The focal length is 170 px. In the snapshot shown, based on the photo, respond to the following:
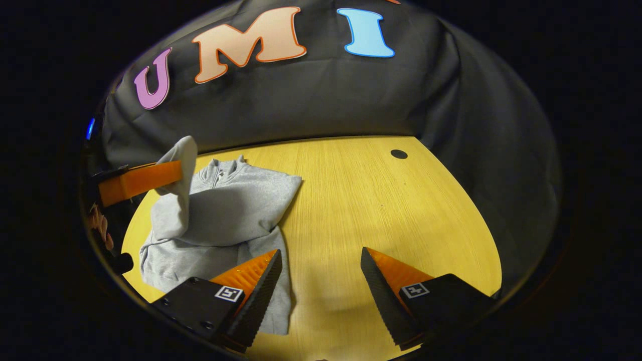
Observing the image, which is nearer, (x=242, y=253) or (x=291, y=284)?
(x=291, y=284)

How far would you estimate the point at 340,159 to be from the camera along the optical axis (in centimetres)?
42.7

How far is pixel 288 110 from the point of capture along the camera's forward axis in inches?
17.57

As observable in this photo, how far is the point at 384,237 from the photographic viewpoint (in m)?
0.246

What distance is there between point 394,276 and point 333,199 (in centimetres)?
23.8

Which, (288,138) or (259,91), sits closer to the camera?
(259,91)

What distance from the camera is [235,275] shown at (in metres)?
0.087

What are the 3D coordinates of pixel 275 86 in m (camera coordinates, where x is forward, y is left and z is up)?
(0.389, 0.141, 0.338)

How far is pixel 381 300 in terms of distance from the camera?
0.075 meters

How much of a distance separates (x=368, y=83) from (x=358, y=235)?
0.476m

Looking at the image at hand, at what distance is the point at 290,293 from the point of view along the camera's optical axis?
18.3 cm

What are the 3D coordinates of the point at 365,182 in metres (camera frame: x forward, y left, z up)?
(0.351, -0.098, 0.005)

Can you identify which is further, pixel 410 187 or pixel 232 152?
pixel 232 152

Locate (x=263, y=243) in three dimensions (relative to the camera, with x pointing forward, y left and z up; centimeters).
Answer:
(23.2, 9.3, -10.8)

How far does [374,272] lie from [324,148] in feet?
1.388

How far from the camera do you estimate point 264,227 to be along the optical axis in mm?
242

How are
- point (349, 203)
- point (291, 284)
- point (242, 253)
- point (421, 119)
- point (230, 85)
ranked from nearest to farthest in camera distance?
point (291, 284) < point (242, 253) < point (349, 203) < point (230, 85) < point (421, 119)

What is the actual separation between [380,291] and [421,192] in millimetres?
304

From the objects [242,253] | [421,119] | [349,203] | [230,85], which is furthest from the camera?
[421,119]

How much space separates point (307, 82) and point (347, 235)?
0.469 m

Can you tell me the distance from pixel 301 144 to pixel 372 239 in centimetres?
39.0

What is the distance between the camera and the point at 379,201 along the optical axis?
307 millimetres

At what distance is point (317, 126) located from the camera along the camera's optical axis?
19.32 inches
